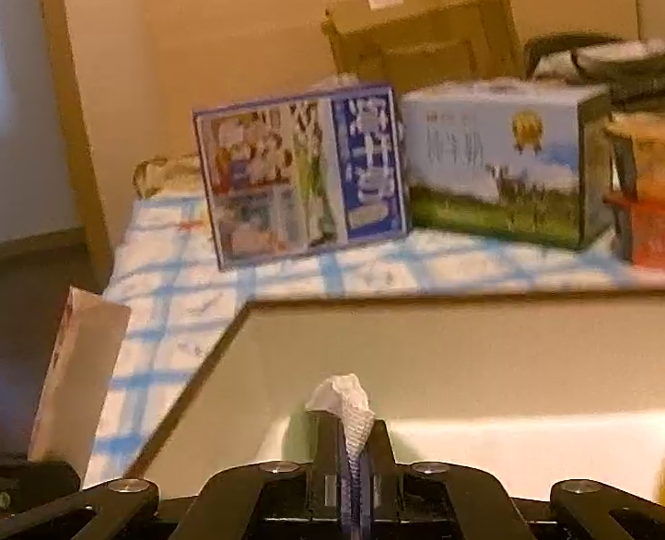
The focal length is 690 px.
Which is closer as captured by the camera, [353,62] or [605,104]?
[605,104]

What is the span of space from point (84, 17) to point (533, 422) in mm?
1550

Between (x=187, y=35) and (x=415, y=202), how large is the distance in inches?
35.31

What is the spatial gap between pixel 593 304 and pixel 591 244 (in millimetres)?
435

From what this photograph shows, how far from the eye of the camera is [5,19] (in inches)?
98.30

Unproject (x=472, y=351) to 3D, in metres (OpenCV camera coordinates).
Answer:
(0.107, 0.062, 0.518)

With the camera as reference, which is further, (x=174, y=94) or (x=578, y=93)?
(x=174, y=94)

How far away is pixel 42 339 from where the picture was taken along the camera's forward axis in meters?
2.125

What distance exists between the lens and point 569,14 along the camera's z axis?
1708 millimetres

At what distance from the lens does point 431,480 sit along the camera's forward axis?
10.7 cm

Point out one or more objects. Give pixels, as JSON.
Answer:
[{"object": "white tissue", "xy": [346, 404]}]

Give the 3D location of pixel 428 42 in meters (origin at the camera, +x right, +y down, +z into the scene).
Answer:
(0.214, -0.509, 1.478)

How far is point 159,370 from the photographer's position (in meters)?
0.698

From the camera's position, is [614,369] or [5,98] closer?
[614,369]

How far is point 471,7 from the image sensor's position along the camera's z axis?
1.468 m

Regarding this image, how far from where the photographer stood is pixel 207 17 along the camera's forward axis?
1.593 metres

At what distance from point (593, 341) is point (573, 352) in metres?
0.018

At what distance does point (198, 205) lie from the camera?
4.194 feet
